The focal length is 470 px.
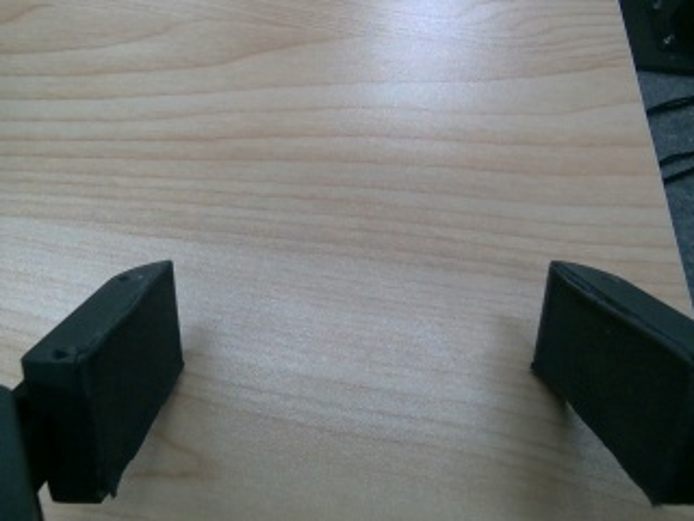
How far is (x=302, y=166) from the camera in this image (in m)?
0.129

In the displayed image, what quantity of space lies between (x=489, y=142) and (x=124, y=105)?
108 mm

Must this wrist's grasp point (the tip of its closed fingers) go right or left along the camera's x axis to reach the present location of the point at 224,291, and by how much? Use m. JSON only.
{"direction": "left", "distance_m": 0.031}

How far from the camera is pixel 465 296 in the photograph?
113mm

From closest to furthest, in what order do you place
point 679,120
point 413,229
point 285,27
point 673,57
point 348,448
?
1. point 348,448
2. point 413,229
3. point 285,27
4. point 679,120
5. point 673,57

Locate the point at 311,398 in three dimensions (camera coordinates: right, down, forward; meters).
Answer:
(-0.008, 0.029, 0.100)

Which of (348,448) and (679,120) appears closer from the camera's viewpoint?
(348,448)

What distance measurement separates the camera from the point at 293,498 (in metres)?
0.090

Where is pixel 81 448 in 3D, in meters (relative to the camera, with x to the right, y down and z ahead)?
(-0.036, 0.025, 0.061)

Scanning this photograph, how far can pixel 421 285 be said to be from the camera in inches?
4.47

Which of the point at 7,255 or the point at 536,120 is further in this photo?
the point at 536,120

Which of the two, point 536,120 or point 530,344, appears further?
point 536,120

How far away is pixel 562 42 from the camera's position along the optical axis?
15.8 centimetres

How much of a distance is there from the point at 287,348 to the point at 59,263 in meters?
0.060

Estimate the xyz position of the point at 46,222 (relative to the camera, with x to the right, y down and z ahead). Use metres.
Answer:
(-0.077, -0.010, 0.116)

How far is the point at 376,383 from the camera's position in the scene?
0.102 m

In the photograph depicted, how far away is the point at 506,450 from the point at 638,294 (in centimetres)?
4.1

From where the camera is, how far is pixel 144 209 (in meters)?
0.120

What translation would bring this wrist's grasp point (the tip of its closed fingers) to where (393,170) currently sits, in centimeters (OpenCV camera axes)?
(1.0, -3.1, 1.7)

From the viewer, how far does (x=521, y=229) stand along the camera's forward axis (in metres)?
0.123

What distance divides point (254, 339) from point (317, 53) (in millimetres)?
97

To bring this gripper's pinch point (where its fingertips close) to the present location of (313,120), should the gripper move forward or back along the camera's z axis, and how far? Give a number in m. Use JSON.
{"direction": "forward", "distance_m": 0.025}

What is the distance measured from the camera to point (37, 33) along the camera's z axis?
0.151m

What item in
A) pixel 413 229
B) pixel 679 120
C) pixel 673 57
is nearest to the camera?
pixel 413 229

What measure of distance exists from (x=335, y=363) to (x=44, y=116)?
0.369ft

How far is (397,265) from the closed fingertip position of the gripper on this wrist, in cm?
1.2

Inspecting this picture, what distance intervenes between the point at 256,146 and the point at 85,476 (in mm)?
93
